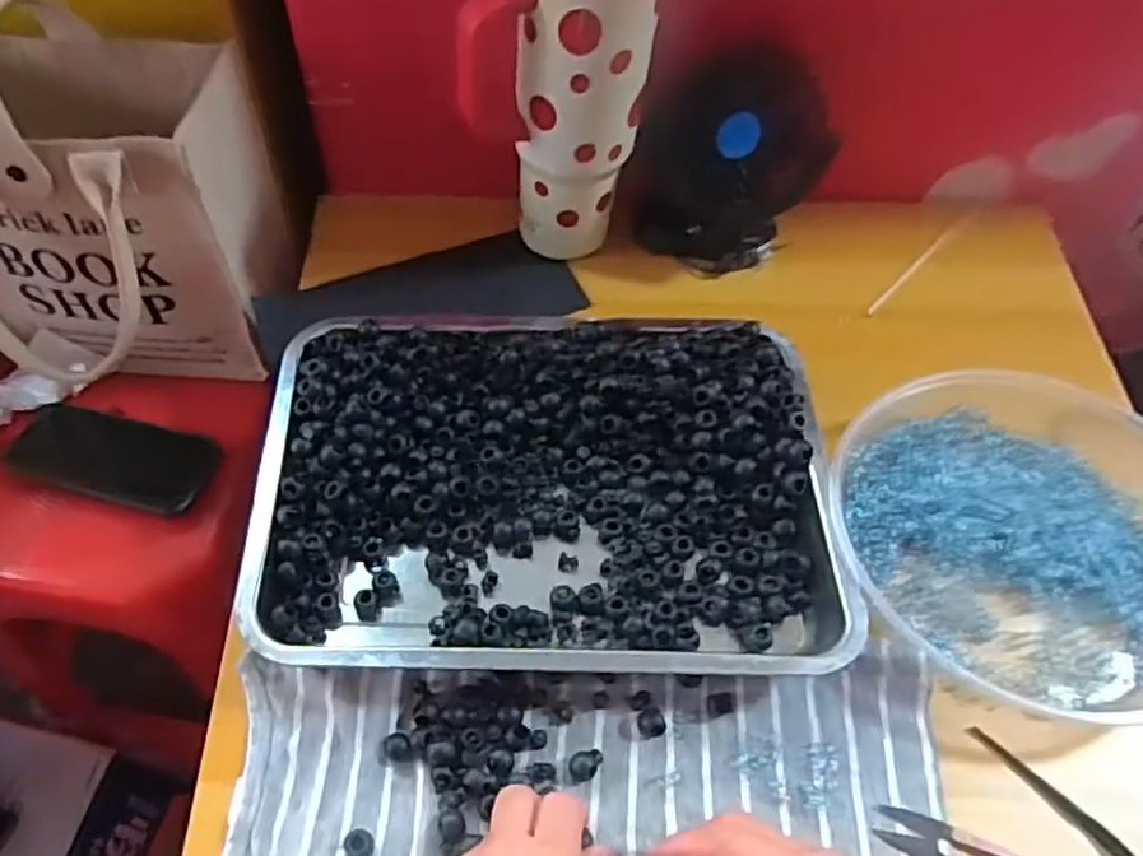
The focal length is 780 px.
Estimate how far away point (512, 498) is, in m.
0.470
